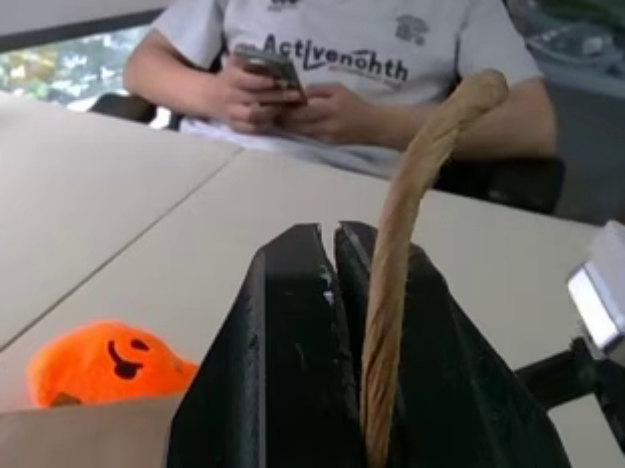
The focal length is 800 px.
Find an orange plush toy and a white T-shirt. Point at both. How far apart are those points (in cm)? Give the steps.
Orange plush toy: pixel (101, 360), depth ≈ 35.1 cm
White T-shirt: pixel (404, 27), depth ≈ 103.3 cm
Gap across the image ≈ 40.4 cm
Depth gap = 103.3 - 35.1 = 68.2 cm
Total distance = sqrt(gap across the image^2 + depth gap^2) = sqrt(40.4^2 + 68.2^2) = 79.3 cm
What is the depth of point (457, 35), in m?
1.046
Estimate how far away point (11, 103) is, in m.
0.842
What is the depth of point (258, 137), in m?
1.036
